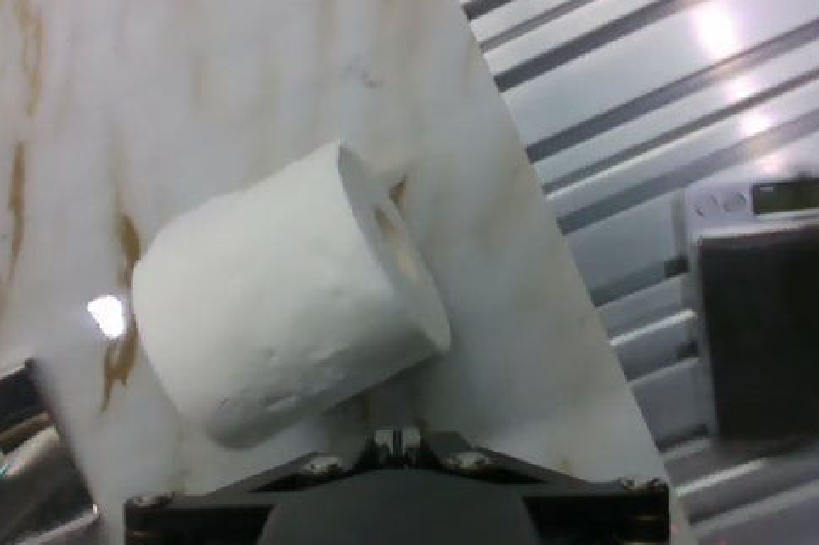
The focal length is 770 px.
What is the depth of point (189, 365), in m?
0.316
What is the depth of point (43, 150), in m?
0.432
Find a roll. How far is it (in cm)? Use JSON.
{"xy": [288, 301], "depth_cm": 30.9}
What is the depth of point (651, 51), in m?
0.381
